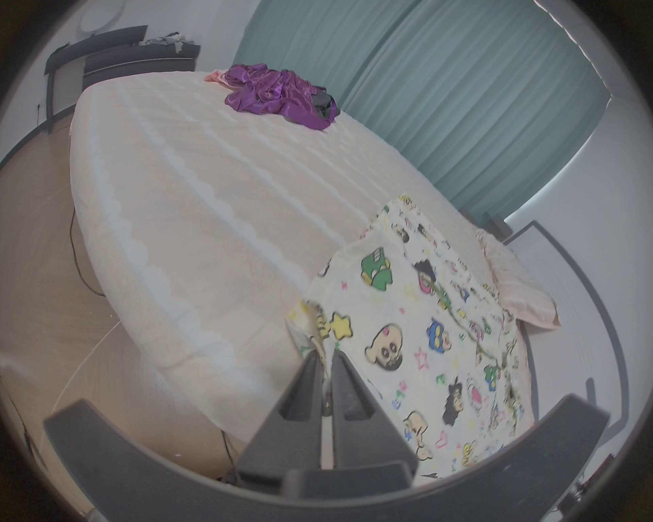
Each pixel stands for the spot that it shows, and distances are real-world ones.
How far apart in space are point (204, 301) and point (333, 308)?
86 mm

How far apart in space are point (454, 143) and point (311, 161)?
1.519 m

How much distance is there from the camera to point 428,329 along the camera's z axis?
0.181 meters

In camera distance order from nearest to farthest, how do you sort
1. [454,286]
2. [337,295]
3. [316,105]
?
[337,295], [454,286], [316,105]

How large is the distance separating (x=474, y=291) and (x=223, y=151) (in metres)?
0.555

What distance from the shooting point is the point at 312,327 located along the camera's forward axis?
0.351 feet

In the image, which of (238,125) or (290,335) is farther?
(238,125)

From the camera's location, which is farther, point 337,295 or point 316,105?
point 316,105

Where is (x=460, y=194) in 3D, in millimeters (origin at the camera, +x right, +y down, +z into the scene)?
(1184, -586, 1250)

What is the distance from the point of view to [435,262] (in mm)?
292

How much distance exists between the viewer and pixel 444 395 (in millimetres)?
130

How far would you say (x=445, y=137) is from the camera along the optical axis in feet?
3.429

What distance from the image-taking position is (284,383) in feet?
0.304

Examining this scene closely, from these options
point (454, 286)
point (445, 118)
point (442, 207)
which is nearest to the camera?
point (454, 286)

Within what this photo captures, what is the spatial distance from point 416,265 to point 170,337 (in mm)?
276

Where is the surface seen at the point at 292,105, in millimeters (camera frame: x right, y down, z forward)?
(-80, -381, 339)

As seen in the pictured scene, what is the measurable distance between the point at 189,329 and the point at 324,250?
5.03 inches

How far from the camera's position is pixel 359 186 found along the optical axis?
305 mm

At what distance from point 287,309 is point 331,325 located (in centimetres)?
3.2

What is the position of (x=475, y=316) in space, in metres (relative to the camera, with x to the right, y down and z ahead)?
(0.302, 0.112, 0.279)

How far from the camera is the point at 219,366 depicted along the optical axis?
0.084 m

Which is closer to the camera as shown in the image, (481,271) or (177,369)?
(177,369)

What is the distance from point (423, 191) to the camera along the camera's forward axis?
64.7cm
